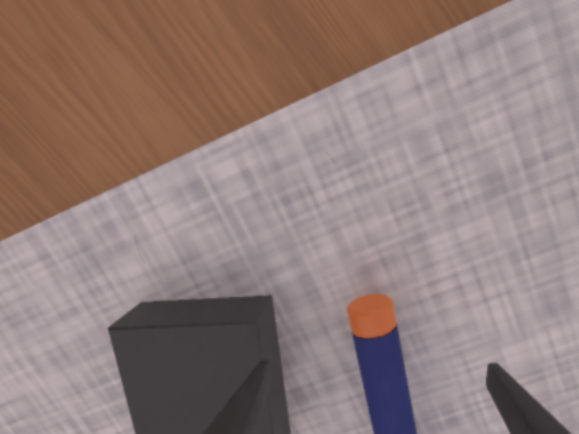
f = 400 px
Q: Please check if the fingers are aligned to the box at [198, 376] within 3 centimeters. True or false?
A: false
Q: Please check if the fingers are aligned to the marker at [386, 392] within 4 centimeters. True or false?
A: true
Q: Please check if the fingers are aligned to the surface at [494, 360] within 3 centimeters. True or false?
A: false
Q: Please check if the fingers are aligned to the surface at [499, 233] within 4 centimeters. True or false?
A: false
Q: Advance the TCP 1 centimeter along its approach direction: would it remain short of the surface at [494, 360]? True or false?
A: true
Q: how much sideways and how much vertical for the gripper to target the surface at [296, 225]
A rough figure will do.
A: left: 3 centimeters; up: 4 centimeters
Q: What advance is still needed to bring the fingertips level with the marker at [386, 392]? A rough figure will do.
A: 1 centimeter
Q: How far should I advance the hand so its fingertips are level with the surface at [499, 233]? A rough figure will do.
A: 3 centimeters
